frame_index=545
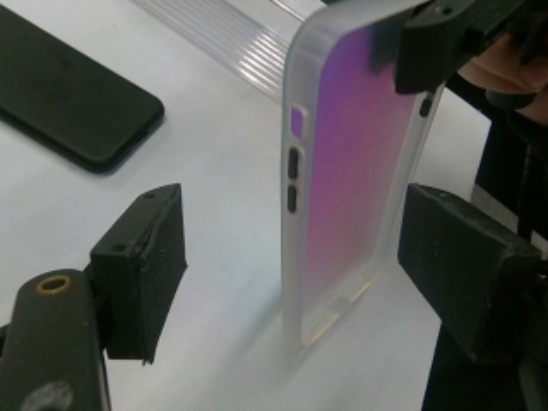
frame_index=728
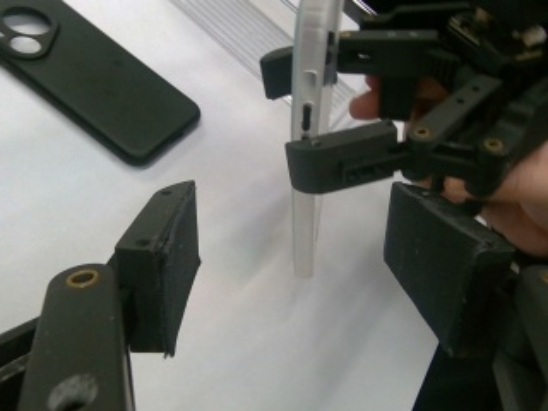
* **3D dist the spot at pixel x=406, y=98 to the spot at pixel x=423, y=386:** 0.191 metres
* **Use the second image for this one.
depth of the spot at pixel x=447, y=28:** 0.176 metres
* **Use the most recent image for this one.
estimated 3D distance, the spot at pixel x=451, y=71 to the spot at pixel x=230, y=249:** 0.157 metres
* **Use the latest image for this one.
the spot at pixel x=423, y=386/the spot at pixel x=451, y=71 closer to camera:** the spot at pixel x=451, y=71
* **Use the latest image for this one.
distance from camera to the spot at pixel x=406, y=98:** 0.202 metres
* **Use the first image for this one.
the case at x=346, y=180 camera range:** 0.135 metres
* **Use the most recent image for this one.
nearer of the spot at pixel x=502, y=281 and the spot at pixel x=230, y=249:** the spot at pixel x=502, y=281
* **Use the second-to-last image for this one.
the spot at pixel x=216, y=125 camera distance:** 0.281 metres
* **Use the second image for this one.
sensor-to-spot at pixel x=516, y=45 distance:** 0.154 metres
